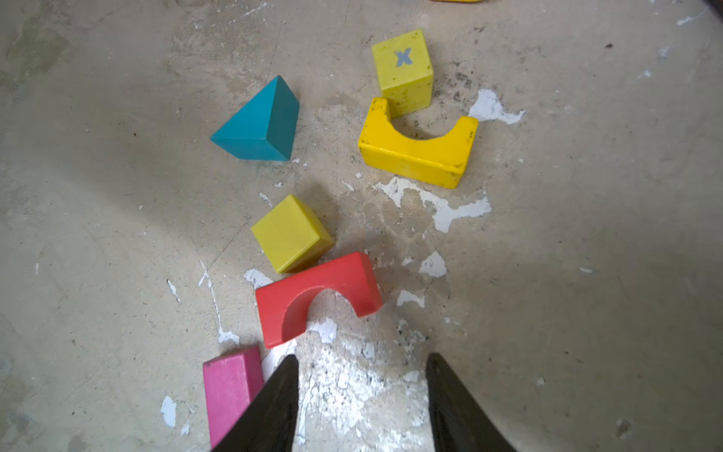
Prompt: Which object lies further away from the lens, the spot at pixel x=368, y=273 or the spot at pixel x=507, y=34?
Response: the spot at pixel x=507, y=34

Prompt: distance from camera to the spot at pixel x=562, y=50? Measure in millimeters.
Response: 155 millimeters

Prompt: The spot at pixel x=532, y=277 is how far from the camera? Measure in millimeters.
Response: 138 millimeters

